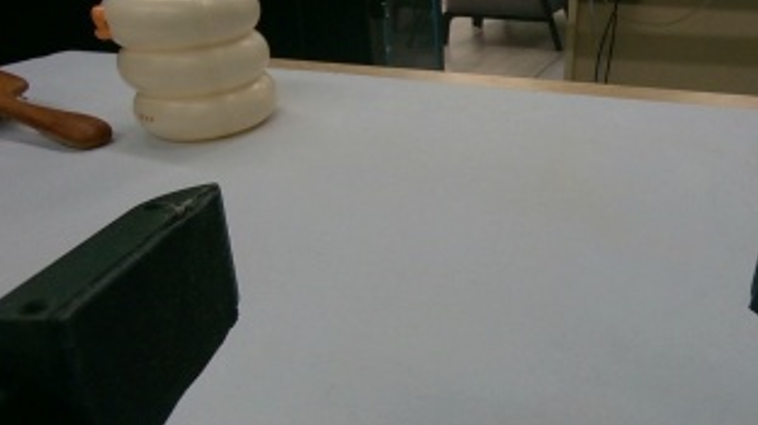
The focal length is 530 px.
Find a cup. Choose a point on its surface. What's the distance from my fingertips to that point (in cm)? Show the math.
Where the fingertips would meet: at (497, 241), depth ≈ 11.2 cm
Cup: at (190, 57), depth ≈ 35.0 cm
Ahead = object depth - fingertip depth = 35.0 - 11.2 = 23.8 cm
Right of the fingertips ≈ -18.5 cm
Down from the fingertips ≈ -10.9 cm
Total distance = sqrt(ahead^2 + right^2 + down^2) = sqrt(23.8^2 + (-18.5)^2 + (-10.9)^2) = 32.1 cm
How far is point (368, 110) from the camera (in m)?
0.42
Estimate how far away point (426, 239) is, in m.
0.26
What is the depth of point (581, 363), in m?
0.18
